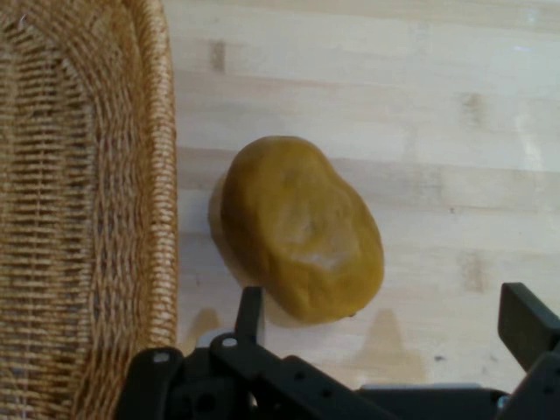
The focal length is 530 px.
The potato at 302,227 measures 90 millimeters across.
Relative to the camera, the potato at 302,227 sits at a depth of 224 millimeters.
